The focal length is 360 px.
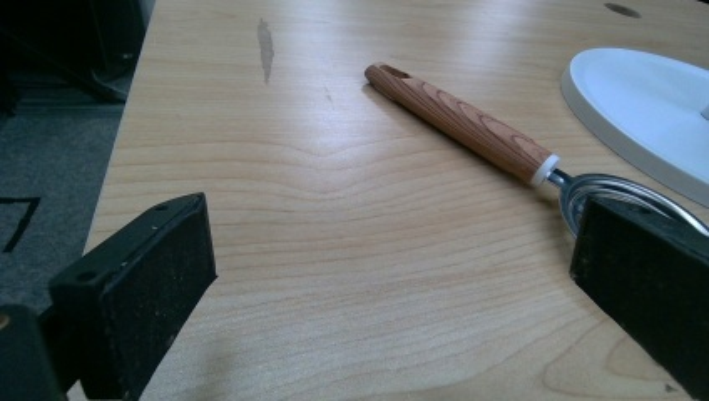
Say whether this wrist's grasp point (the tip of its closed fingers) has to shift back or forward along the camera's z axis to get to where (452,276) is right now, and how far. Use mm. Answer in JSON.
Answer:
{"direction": "forward", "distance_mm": 29}

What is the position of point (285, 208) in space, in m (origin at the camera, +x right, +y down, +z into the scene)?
(-0.029, 0.003, 0.152)

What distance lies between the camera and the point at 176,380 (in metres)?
0.103

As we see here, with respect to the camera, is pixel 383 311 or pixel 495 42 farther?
pixel 495 42

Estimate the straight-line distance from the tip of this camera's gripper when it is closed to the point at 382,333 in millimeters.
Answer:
38

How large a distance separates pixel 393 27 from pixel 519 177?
0.179 metres

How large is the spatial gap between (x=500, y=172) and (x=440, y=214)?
0.169 ft

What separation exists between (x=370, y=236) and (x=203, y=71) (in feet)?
0.476

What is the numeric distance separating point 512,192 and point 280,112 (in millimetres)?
128

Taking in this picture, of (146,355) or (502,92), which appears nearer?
(146,355)

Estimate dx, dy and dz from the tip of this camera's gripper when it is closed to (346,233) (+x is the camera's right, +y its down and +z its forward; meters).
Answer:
(-0.013, 0.006, 0.035)

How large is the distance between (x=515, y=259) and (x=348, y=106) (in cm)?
12.2

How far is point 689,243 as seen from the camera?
2.54 inches

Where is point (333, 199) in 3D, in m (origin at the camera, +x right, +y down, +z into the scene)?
(-0.009, 0.000, 0.159)

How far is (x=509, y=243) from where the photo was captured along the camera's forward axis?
6.26 inches

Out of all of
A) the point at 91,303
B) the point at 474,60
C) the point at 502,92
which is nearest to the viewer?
the point at 91,303

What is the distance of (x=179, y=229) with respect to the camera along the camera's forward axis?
0.075 metres

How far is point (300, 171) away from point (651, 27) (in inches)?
20.07

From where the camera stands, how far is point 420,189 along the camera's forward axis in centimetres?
17.3

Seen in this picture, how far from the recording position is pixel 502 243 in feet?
0.519

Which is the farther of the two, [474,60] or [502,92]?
[474,60]

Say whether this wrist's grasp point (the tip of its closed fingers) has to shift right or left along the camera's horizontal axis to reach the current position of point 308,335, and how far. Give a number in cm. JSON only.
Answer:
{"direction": "left", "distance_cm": 2.5}

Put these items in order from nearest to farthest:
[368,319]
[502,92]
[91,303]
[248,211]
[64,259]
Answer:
[91,303]
[368,319]
[248,211]
[502,92]
[64,259]

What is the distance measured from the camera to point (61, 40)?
1130mm

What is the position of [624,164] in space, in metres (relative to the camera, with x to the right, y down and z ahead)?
(0.163, -0.022, 0.217)

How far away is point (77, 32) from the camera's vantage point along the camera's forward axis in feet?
3.691

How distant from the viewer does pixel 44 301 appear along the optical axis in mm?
730
